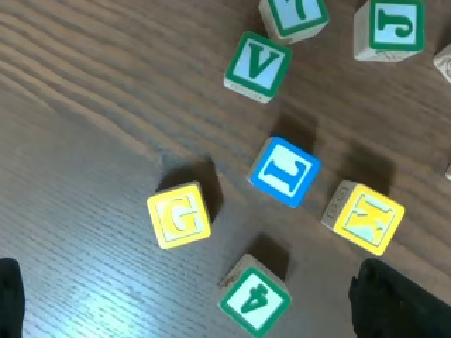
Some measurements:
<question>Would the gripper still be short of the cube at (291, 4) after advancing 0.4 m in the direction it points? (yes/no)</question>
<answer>No</answer>
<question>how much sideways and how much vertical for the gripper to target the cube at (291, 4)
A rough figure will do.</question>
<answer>Right: 0.06 m, up: 0.02 m</answer>
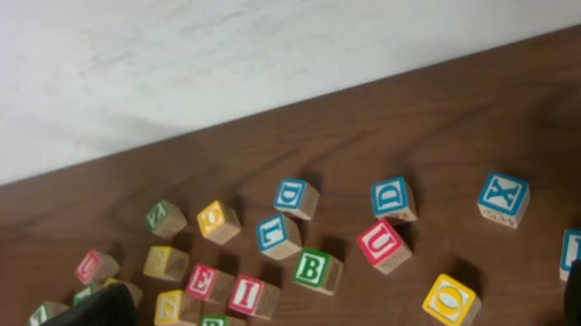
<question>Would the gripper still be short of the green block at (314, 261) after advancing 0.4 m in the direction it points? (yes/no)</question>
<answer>No</answer>
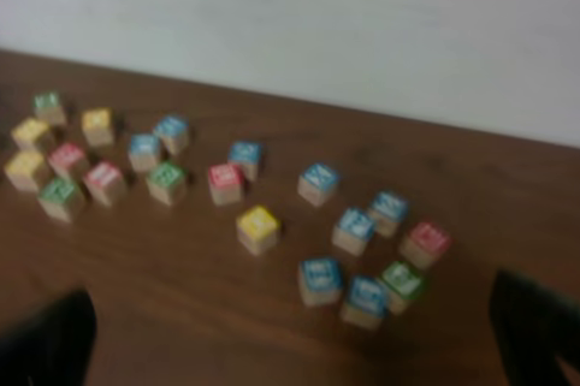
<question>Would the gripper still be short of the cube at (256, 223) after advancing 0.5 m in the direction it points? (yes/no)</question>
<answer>No</answer>
